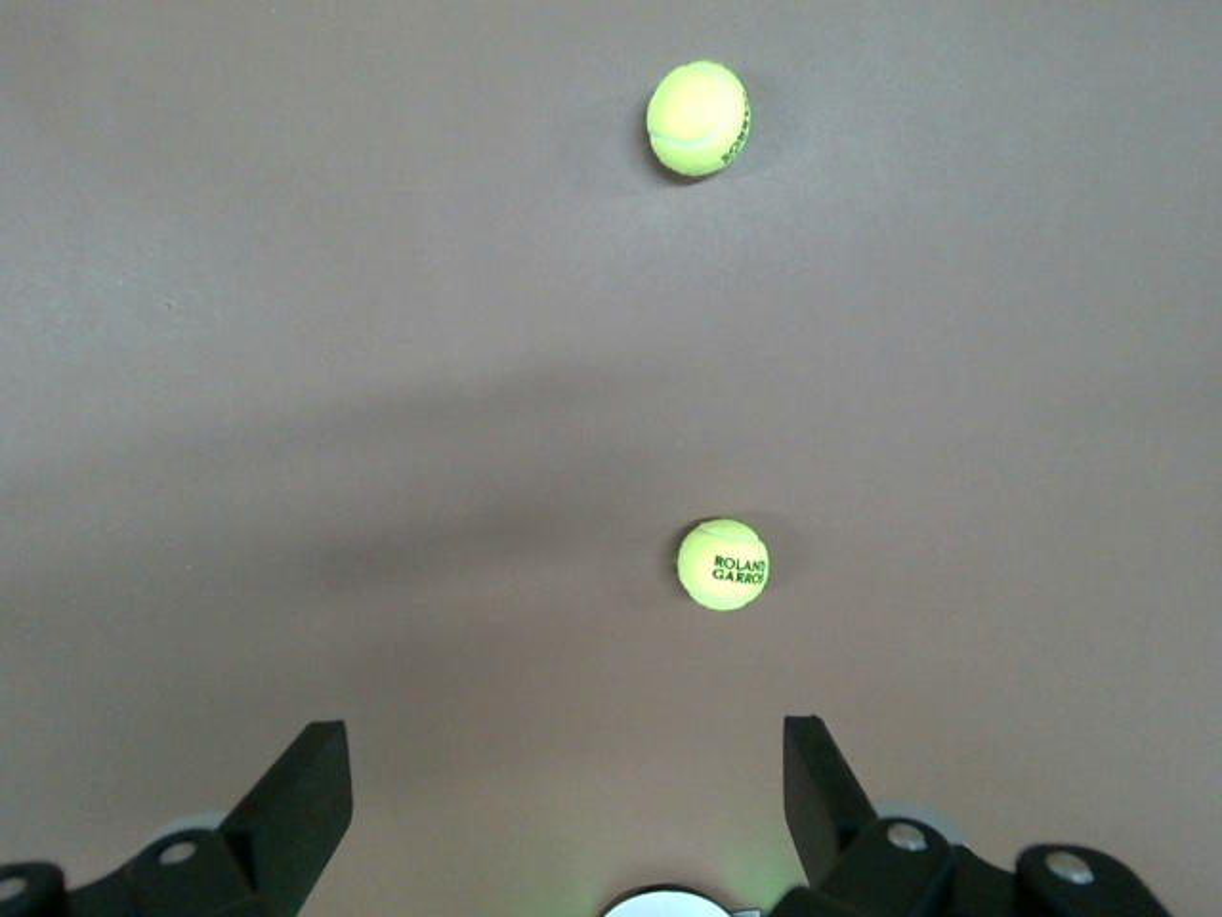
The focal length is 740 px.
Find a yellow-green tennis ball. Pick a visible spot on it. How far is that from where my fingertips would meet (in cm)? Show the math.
Where the fingertips would meet: pixel (566, 730), depth ≈ 16.4 cm
Yellow-green tennis ball: pixel (697, 119), depth ≈ 45.9 cm
Forward = object depth - fingertip depth = 45.9 - 16.4 = 29.5 cm
Right of the fingertips ≈ 6.2 cm
Down from the fingertips ≈ -27.3 cm
Total distance = √(forward² + right² + down²) = √(29.5² + 6.2² + (-27.3)²) = 40.7 cm
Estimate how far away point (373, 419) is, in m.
0.568
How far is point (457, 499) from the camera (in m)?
0.585
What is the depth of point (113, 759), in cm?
64.9
